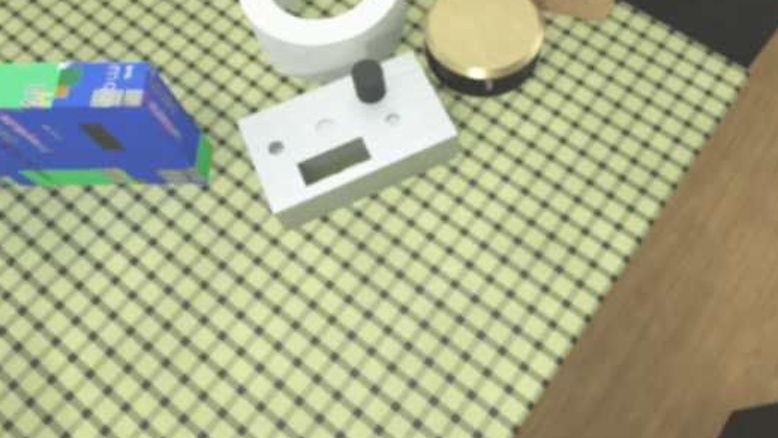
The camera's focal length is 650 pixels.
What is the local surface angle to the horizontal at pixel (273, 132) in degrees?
1
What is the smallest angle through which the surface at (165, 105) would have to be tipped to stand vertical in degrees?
0
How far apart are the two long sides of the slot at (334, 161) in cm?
1.9
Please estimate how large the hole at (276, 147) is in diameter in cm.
1.0
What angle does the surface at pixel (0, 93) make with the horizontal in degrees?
0
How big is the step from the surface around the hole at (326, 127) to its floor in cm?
0.4
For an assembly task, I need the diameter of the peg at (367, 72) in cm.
2.1
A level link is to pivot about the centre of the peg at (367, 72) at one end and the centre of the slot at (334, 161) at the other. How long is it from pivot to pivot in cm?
5.6
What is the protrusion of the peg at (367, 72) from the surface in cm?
2.2
